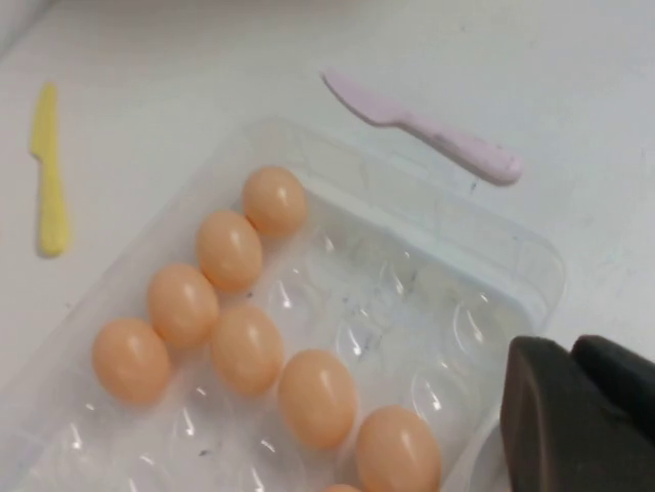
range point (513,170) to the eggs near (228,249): 8.0 in
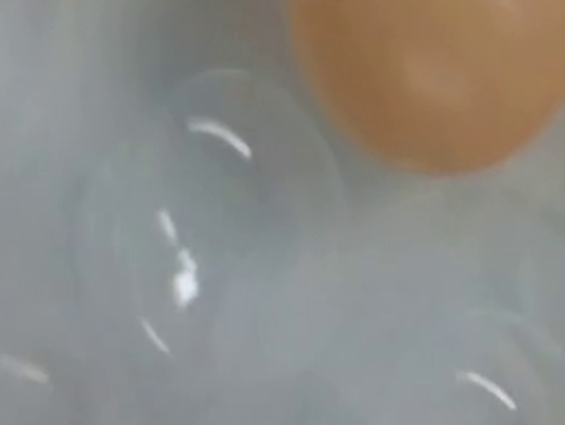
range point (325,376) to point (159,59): 2.4 in
